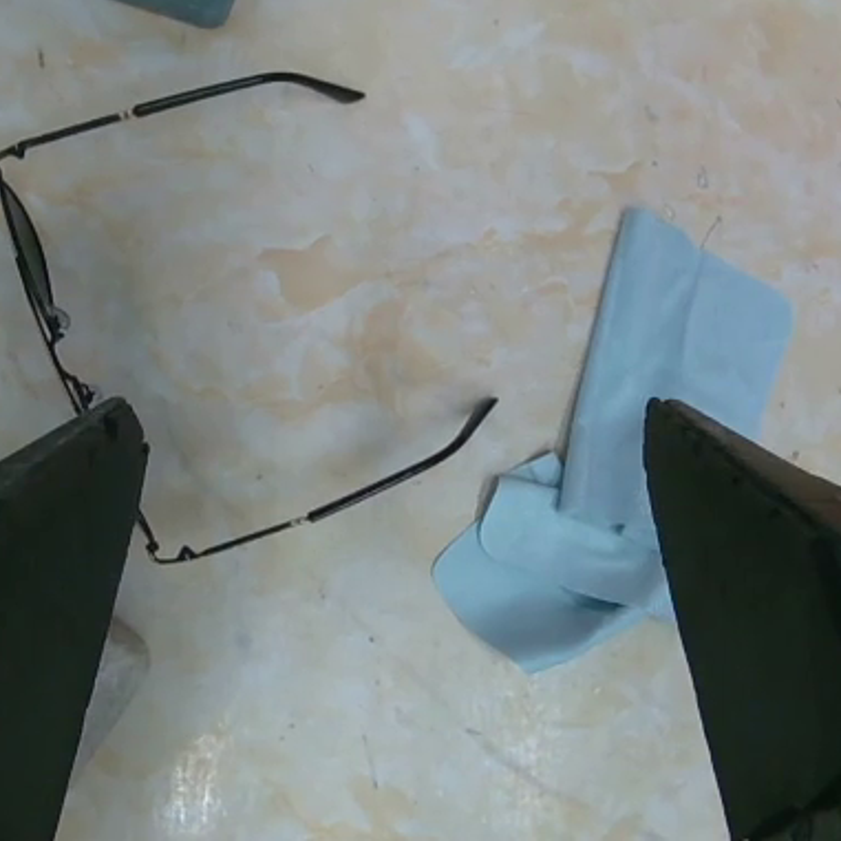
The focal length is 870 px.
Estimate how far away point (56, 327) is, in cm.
30.9
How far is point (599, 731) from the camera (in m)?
0.342
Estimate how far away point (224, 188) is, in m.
0.345
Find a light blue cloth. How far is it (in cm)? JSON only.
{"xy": [557, 570], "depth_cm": 34.4}
